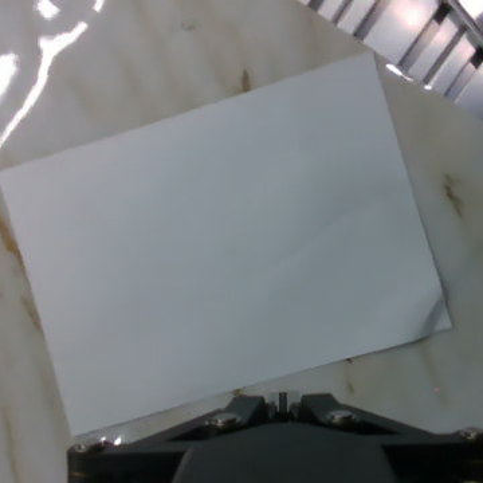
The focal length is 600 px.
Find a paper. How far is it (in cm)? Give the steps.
Position in the image: (228, 259)
Opposite edges: (37, 301), (410, 191)
Size in pixels = sqrt((410 - 37)**2 + (301 - 191)**2) = 389 px
Real size ~ 29.5 cm
Distance from the camera = focal length * real size / size in pixels = 600 * 29.5 / 389 = 45.5 cm
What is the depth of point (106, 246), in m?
0.462
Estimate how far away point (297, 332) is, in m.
0.449
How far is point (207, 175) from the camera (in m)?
0.453
